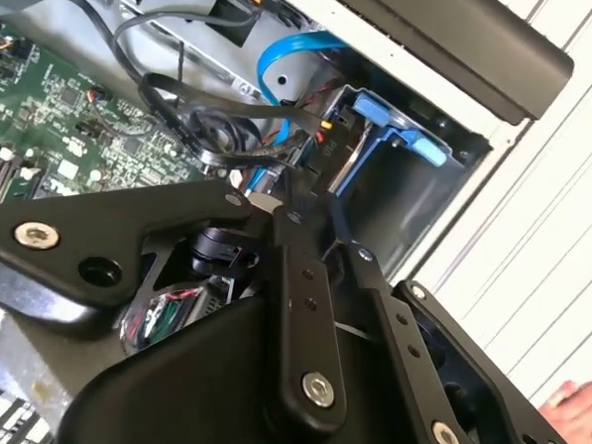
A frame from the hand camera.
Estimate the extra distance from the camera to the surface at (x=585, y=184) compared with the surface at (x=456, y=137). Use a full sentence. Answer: The depth of the surface at (x=585, y=184) minus the depth of the surface at (x=456, y=137) comes out to 0.159 meters.
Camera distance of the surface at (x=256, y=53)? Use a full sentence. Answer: In this image, the depth of the surface at (x=256, y=53) is roughly 0.220 meters.
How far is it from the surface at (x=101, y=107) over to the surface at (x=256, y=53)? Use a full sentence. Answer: The actual distance between the surface at (x=101, y=107) and the surface at (x=256, y=53) is close to 0.156 meters.
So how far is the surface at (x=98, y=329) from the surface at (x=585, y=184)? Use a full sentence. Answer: The 3D distance between the surface at (x=98, y=329) and the surface at (x=585, y=184) comes to 0.395 meters.
